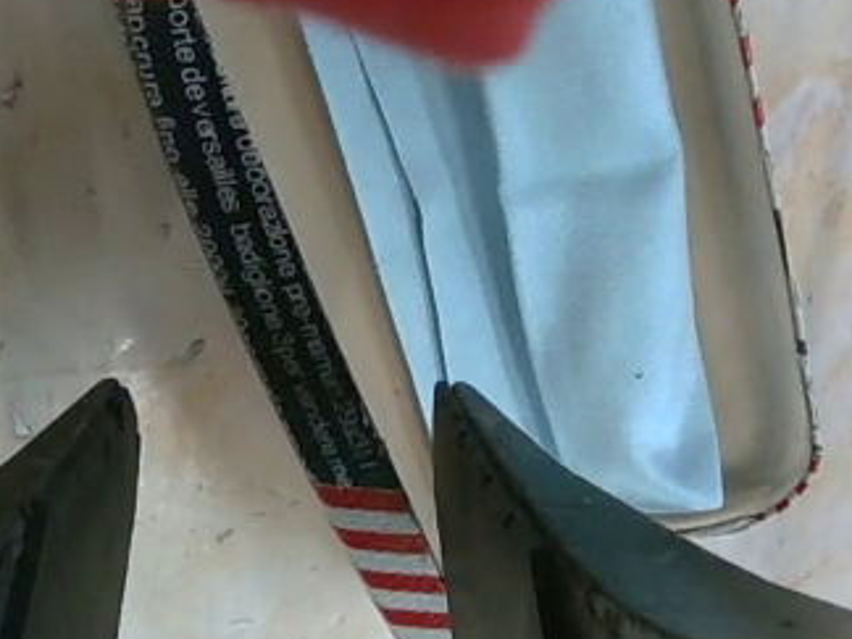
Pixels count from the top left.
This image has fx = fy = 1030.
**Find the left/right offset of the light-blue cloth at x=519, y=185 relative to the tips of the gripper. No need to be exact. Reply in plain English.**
My estimate is 38 mm right.

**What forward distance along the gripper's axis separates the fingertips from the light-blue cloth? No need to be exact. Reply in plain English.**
40 mm ahead.

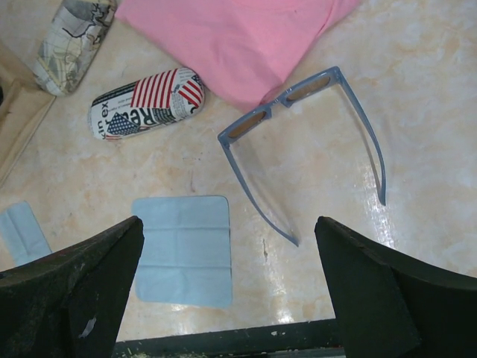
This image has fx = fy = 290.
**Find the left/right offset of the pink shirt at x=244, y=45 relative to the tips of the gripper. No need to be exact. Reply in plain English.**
My estimate is 11 mm right.

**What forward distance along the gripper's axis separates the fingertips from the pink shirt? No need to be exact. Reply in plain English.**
252 mm ahead.

